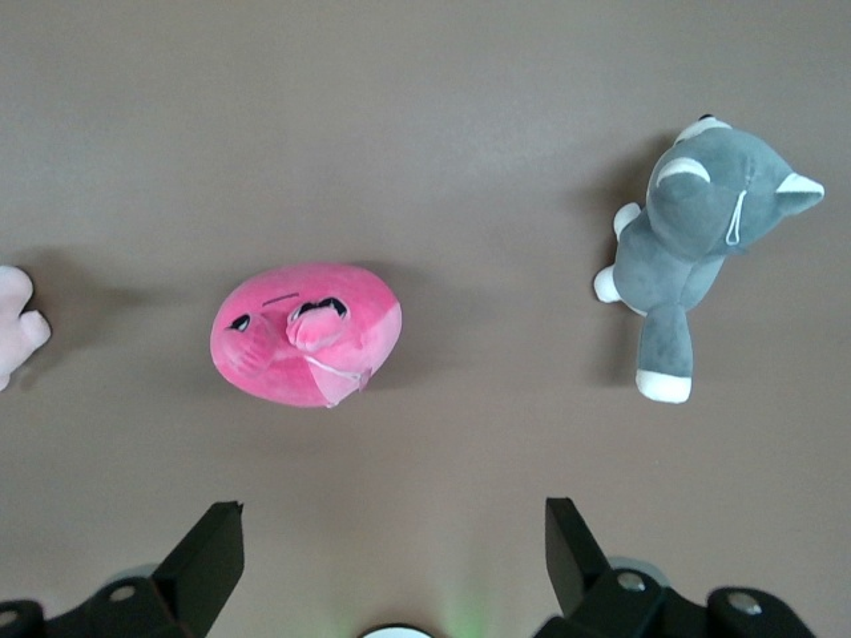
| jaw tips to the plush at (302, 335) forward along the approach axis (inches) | 9.7 |
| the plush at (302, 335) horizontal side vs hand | left |
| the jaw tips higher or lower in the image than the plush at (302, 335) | lower |
